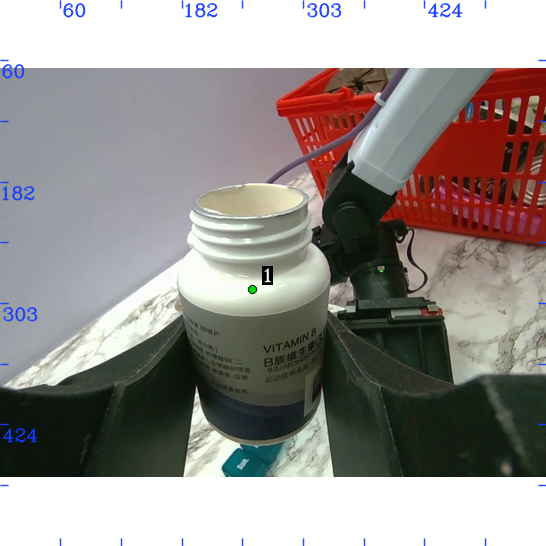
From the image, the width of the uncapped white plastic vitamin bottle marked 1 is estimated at 4.4 cm.
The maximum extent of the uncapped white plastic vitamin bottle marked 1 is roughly 9.1 cm.
